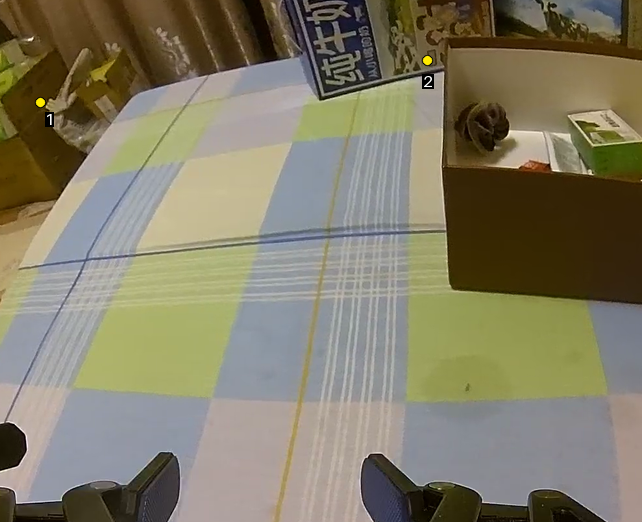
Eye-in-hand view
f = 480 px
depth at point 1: 1.223 meters
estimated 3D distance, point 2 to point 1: 1.139 meters
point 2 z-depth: 0.641 meters
